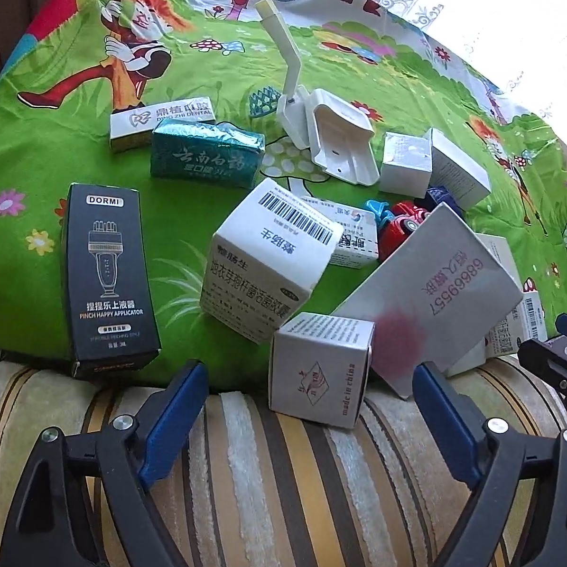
**I'm curious how wide the white barcode box at (267, 258) is. Report lengths in metres. Digits only.**
0.039

**How much distance separates the camera from the white plastic holder? Report lengths in metres. Digits only.**
0.226

**hey which is further back, the tilted grey flat box at (433, 296) or the black DORMI box at (108, 277)**
tilted grey flat box

**Does the white barcode box at (267, 258) or the teal box at (206, 156) sit farther from the camera?**
teal box

